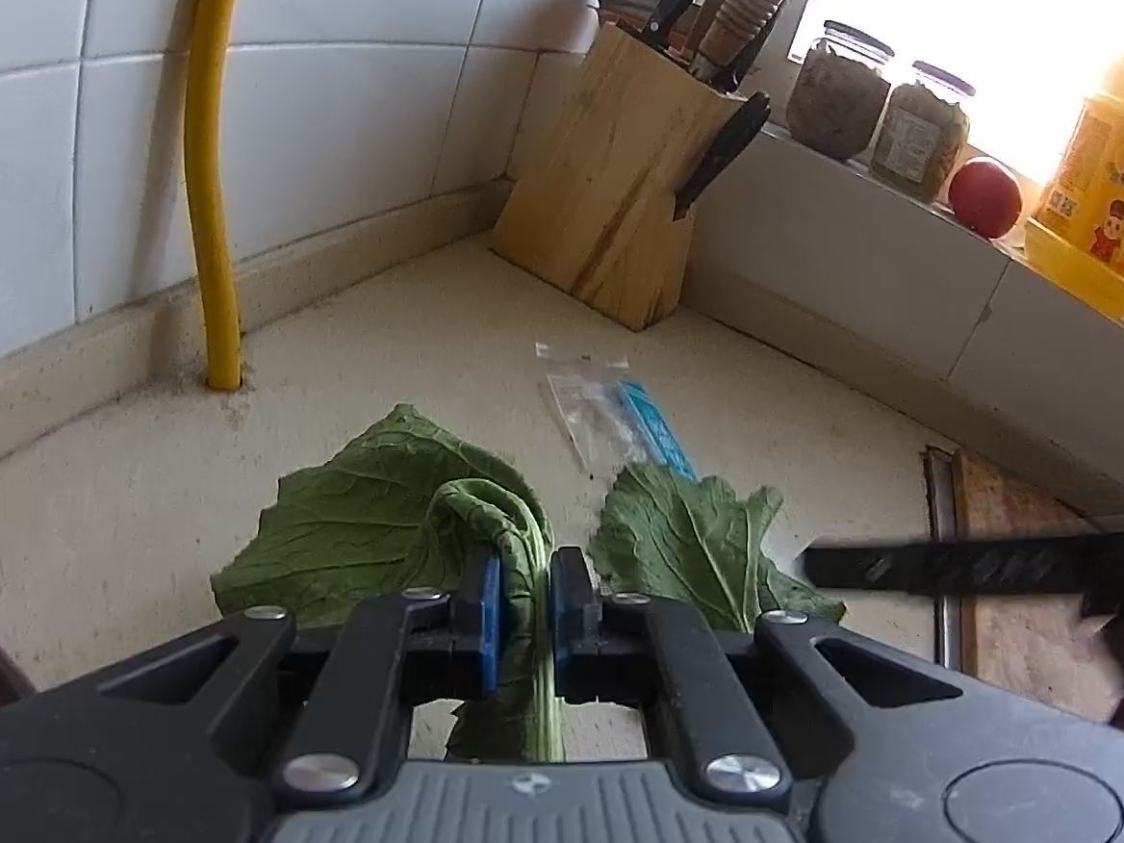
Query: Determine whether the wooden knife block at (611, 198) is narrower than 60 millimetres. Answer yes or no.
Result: No
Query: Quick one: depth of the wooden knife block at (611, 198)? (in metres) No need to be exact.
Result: Somewhere near 0.53 metres.
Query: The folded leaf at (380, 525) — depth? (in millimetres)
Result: That's 170 millimetres.
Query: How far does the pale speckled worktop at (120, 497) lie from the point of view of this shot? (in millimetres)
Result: 278 millimetres, roughly.
